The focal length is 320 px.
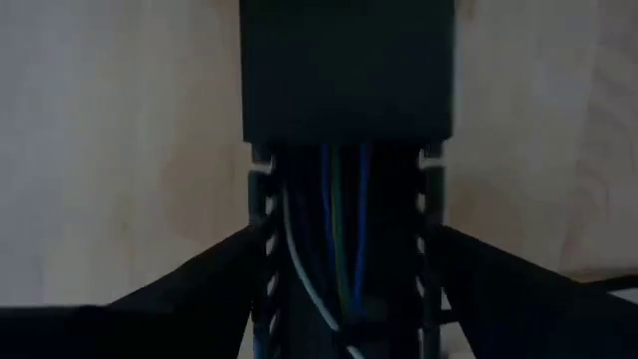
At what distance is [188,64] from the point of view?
0.410ft

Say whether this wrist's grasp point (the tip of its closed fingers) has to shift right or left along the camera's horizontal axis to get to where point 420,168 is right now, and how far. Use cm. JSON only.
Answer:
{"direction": "right", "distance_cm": 2.0}

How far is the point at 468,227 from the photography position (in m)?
0.122

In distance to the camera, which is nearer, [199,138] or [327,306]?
[327,306]

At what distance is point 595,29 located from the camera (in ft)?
0.364

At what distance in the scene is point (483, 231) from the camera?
12.1cm

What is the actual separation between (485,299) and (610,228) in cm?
7.8

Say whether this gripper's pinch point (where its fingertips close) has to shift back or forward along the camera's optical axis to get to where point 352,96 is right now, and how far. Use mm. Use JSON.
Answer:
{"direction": "back", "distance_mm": 28}

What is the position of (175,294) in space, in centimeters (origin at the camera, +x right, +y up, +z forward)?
(-2.7, -2.1, 6.0)

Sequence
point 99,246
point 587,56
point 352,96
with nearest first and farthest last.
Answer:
point 352,96
point 587,56
point 99,246

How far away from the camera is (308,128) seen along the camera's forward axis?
8.4 cm

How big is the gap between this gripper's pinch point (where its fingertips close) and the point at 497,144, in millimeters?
64

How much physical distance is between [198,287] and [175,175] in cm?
7.9

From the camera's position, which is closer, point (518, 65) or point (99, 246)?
point (518, 65)

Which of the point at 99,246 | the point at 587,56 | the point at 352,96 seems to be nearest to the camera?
the point at 352,96

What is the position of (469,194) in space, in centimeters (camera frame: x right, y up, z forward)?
(5.5, -0.5, 12.1)

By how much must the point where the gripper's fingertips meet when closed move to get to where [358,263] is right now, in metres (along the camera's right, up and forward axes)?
(0.001, -0.006, -0.009)

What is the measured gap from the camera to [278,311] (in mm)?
105

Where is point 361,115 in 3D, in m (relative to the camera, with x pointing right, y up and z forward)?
(0.010, 0.017, 0.082)

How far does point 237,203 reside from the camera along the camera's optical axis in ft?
0.424

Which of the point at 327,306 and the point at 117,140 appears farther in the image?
the point at 117,140

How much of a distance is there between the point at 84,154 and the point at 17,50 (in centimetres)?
5.0

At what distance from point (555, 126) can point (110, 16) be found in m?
0.174

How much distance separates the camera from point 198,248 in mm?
133

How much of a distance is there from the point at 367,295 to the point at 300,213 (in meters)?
0.033

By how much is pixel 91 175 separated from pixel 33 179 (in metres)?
0.027

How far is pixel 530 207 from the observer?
0.391 ft
